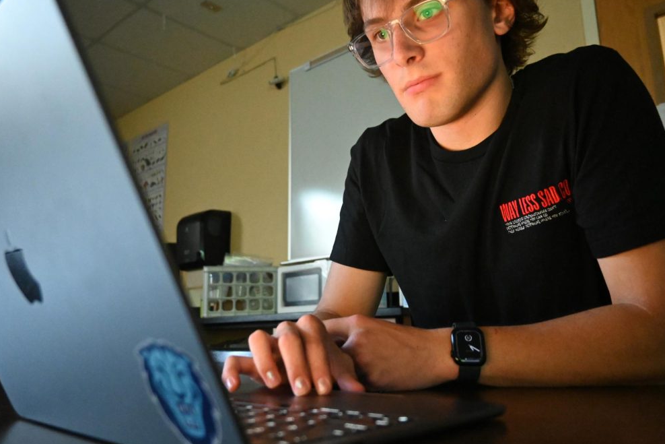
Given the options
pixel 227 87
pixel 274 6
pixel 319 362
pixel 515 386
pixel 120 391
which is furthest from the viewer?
pixel 227 87

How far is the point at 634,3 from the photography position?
1.93 m

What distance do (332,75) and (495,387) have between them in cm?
258

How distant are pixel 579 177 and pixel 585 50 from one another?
0.26m

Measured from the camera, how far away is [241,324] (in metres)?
2.47

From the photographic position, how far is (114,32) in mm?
3354

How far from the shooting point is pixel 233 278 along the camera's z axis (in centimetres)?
259

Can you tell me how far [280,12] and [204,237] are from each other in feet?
4.65

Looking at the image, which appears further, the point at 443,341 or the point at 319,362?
the point at 443,341

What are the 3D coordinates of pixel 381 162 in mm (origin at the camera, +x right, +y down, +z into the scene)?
(105, -127, 1138)

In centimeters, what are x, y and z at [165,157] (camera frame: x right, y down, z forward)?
(-128, -50, 416)

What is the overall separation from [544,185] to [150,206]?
780 mm

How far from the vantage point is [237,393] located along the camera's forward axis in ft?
1.69

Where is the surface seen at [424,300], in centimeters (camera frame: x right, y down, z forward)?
(18, 15, 102)

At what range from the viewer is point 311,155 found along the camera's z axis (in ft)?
9.87

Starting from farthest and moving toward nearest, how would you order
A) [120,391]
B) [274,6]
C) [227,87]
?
[227,87], [274,6], [120,391]

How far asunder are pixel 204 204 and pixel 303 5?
59.1 inches

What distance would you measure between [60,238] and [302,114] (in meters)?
2.89

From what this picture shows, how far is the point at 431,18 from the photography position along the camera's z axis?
0.96 m

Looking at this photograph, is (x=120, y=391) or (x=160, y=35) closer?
(x=120, y=391)

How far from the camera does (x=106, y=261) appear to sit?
248 mm

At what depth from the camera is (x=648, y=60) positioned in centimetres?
187

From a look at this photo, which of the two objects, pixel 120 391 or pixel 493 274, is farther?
pixel 493 274
